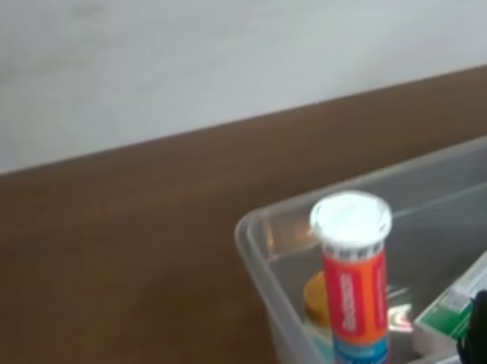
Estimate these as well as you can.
(1) If I add a logo on one half, which half keeps it off the white cap near <350, 219>, left or right? Return JSON.
Solution: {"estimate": "left"}
(2) Would you be wrong to say the white cap near <350, 219> is in neither the centre nor the left of the picture? Return JSON.
Solution: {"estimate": "no"}
